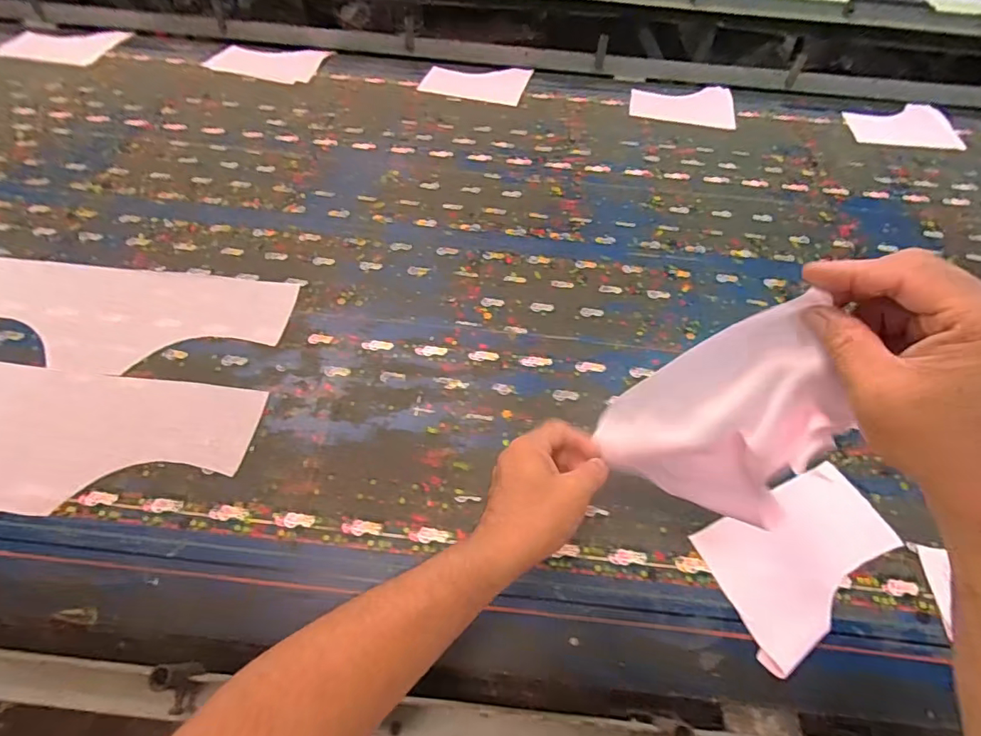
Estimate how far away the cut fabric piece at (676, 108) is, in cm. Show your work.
Edges: (630, 95), (735, 110)
Real size ≈ 24.0 cm
Size in the image = √((735 − 630)² + (110 − 95)²) = 106 px
Focal length ≈ 490 px
Depth = focal length × real size ÷ size in the image = 490 × 24.0 ÷ 106 = 110.9 cm
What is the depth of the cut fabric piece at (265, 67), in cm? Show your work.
Edges: (202, 63), (318, 69)
Real size ≈ 26.8 cm
Size in the image = √((318 − 202)² + (69 − 63)²) = 116 px
Depth = focal length × real size ÷ size in the image = 490 × 26.8 ÷ 116 = 113.2 cm
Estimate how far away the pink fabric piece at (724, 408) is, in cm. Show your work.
Edges: (603, 455), (832, 303)
Real size ≈ 20.1 cm
Size in the image = √((832 − 603)² + (455 − 303)²) = 275 px
Depth = focal length × real size ÷ size in the image = 490 × 20.1 ÷ 275 = 35.8 cm
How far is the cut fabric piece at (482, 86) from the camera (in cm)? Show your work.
Edges: (424, 76), (524, 89)
Real size ≈ 23.2 cm
Size in the image = √((524 − 424)² + (89 − 76)²) = 101 px
Depth = focal length × real size ÷ size in the image = 490 × 23.2 ÷ 101 = 112.6 cm
